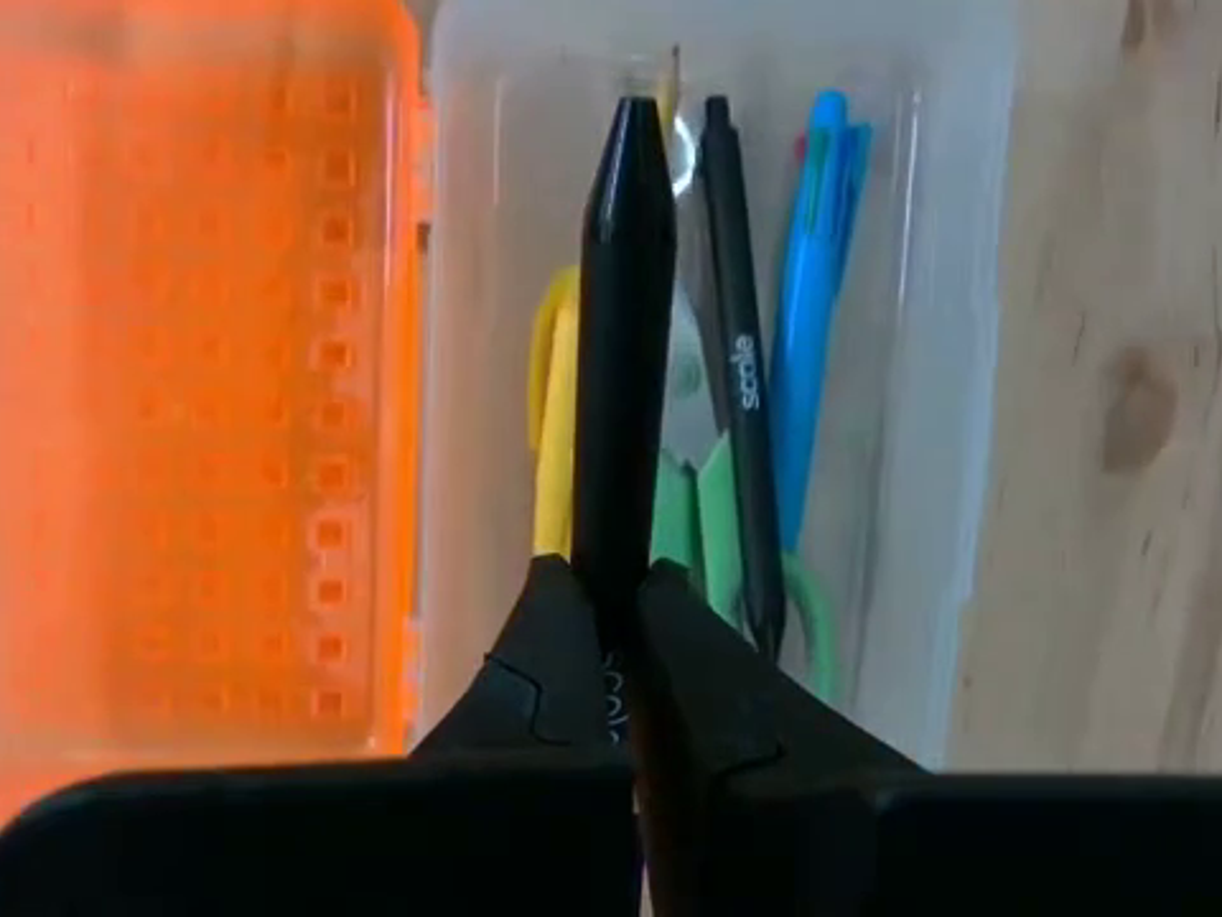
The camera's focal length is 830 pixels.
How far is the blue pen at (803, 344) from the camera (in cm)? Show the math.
Real span ~ 10.4 cm
Opposite edges: (776, 502), (845, 101)
Apparent span = sqrt((845 - 776)**2 + (502 - 101)**2) = 407 px
Distance from the camera = focal length * real span / apparent span = 830 * 10.4 / 407 = 21.2 cm
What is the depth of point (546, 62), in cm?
21.8
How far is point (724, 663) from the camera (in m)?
0.076
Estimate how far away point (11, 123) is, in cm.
21.7
